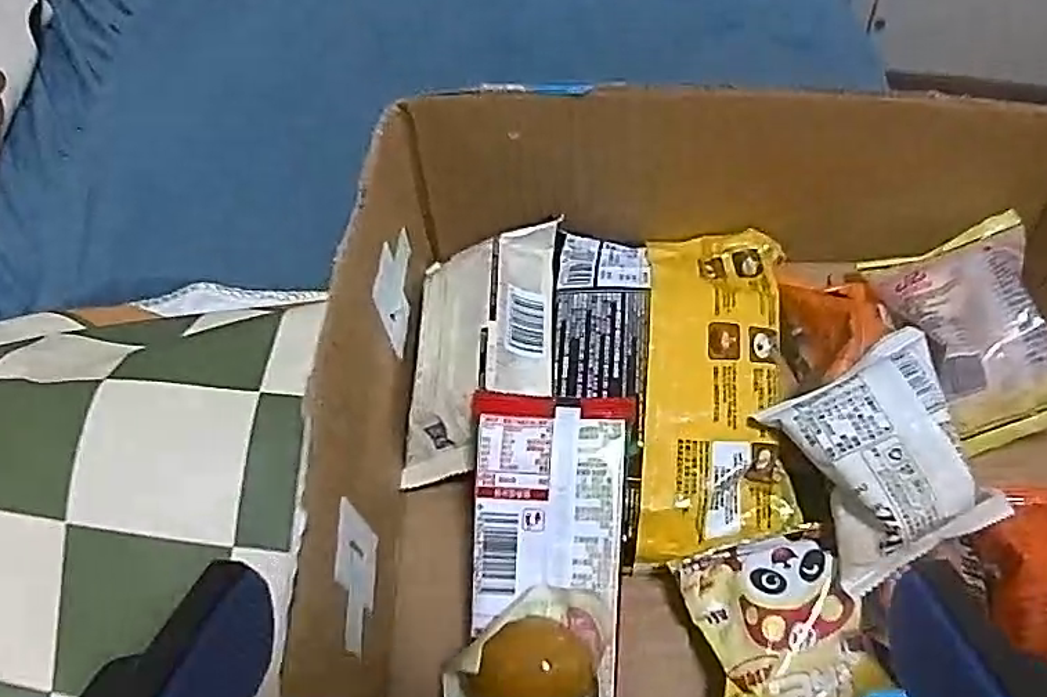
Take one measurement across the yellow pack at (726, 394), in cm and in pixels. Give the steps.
True size ~ 6.1 cm
Edges: (644, 401), (789, 389)
Size in pixels = sqrt((789 - 644)**2 + (401 - 389)**2) = 145 px
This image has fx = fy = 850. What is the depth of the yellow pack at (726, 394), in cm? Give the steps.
Depth = focal length * true size / size in pixels = 850 * 6.1 / 145 = 35.8 cm
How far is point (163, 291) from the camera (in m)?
0.86
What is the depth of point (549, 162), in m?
0.37
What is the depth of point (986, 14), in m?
1.75
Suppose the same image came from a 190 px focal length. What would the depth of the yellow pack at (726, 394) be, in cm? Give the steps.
Depth = focal length * true size / size in pixels = 190 * 6.1 / 145 = 8.0 cm
